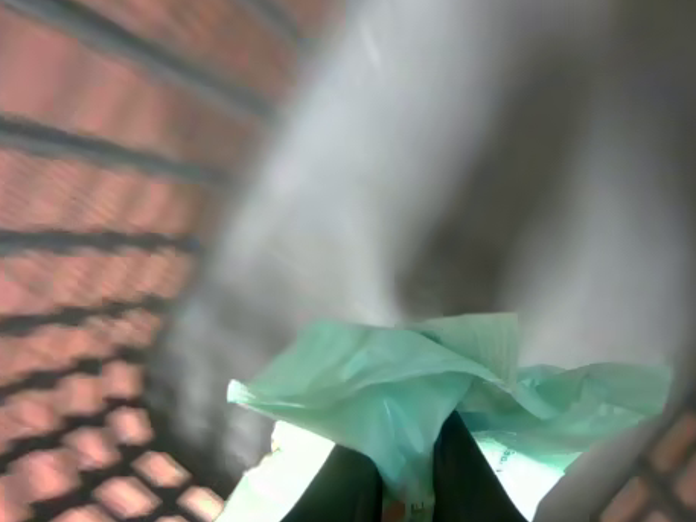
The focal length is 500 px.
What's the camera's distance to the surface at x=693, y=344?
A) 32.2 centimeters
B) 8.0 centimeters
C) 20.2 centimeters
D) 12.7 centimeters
C)
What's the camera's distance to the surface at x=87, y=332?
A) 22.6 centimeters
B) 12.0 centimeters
A)
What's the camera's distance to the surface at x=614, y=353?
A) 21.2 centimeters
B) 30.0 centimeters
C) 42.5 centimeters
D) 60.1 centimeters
A)
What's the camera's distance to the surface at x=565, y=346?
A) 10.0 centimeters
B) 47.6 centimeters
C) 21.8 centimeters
C)
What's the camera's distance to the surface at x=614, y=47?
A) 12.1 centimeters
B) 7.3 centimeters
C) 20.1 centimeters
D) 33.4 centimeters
C)
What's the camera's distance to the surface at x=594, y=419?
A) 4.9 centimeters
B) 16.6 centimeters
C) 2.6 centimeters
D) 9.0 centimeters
D)
